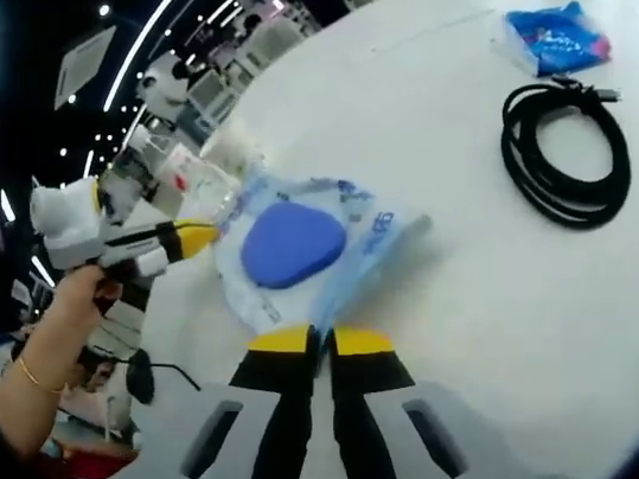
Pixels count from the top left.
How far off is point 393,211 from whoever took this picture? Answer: Maybe 5.9 in.
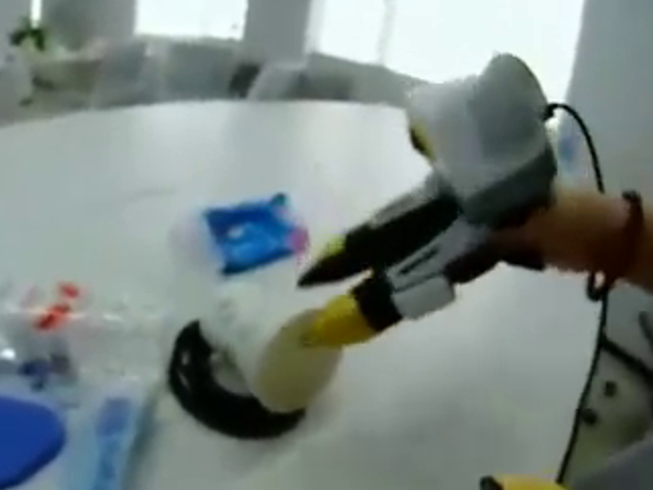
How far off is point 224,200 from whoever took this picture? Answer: Maybe 22.8 in.
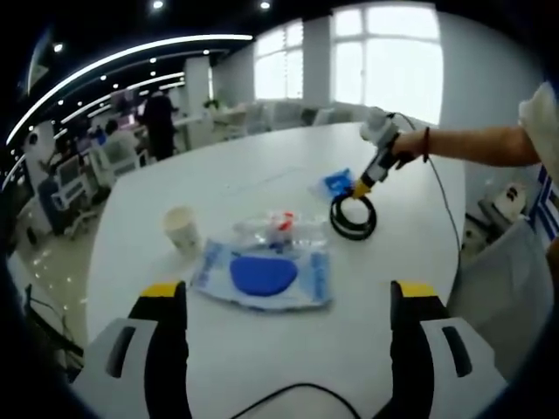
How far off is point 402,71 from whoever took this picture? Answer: Maybe 60.5 in.
